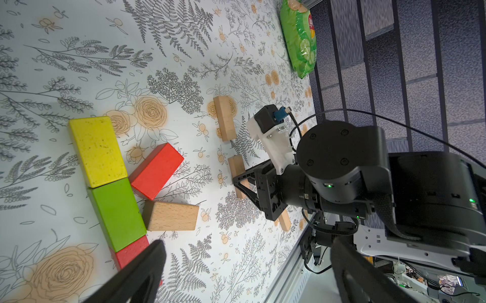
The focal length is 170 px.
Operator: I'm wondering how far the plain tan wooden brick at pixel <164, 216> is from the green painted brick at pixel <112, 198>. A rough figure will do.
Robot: I get 6cm.
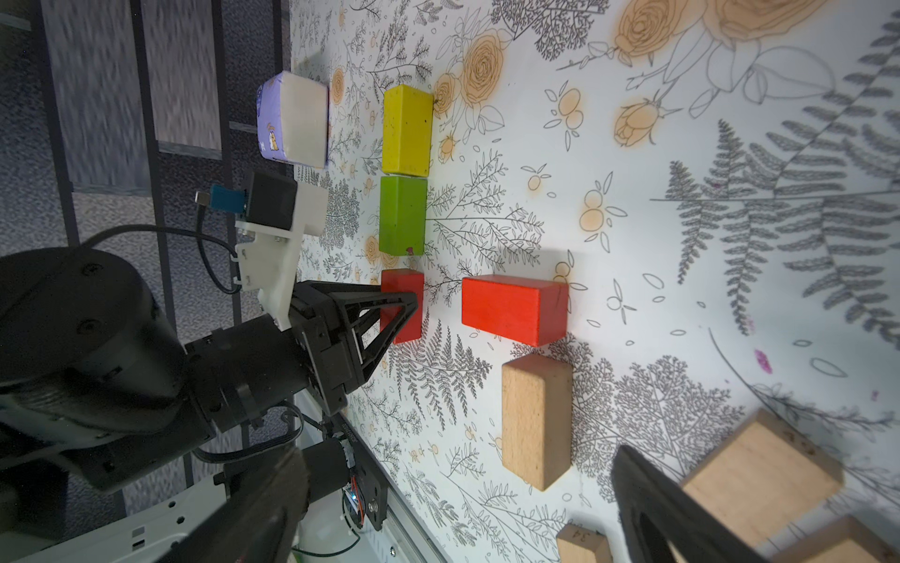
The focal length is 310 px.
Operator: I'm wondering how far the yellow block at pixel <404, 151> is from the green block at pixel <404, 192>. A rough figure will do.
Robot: I get 3cm.
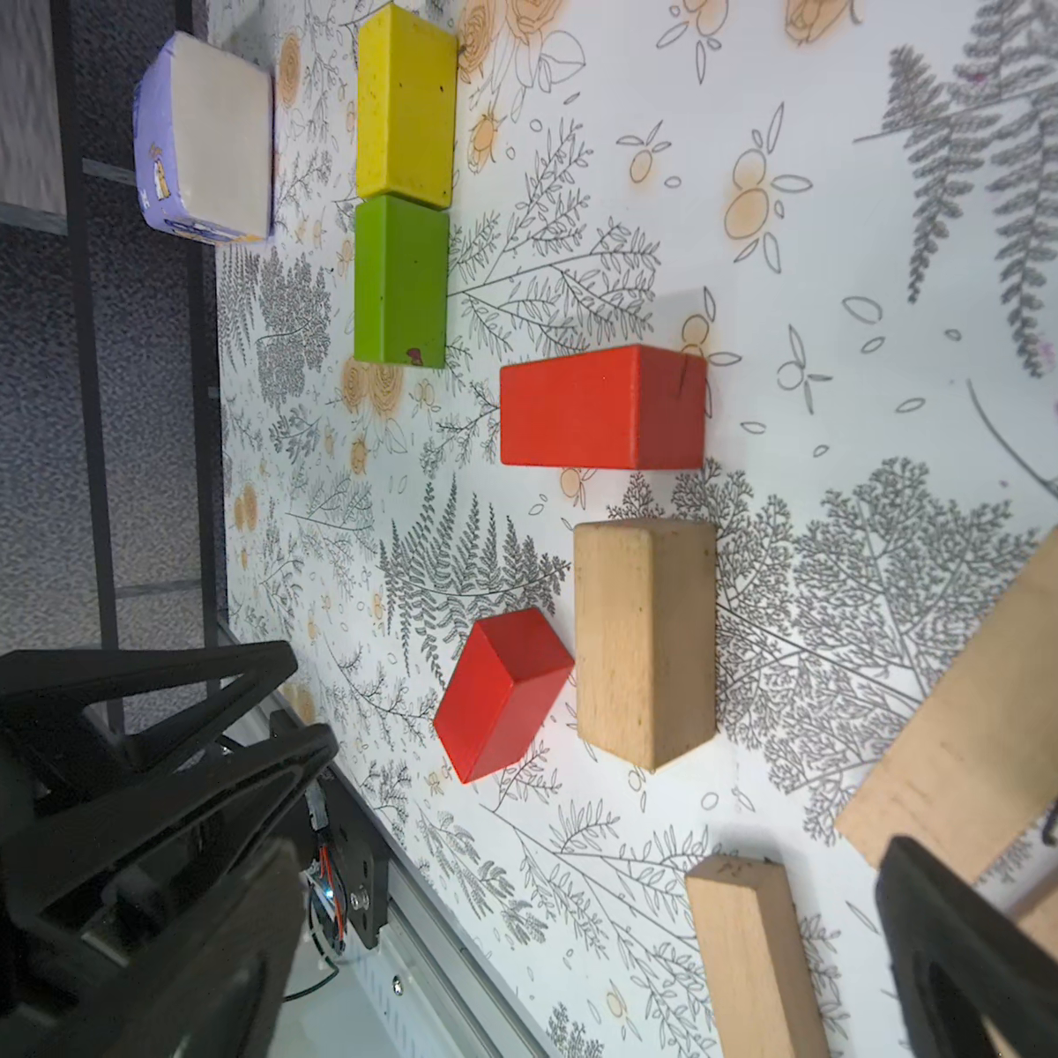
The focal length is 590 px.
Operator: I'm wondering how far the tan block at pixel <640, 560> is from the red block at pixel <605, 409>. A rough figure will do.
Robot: I get 4cm.
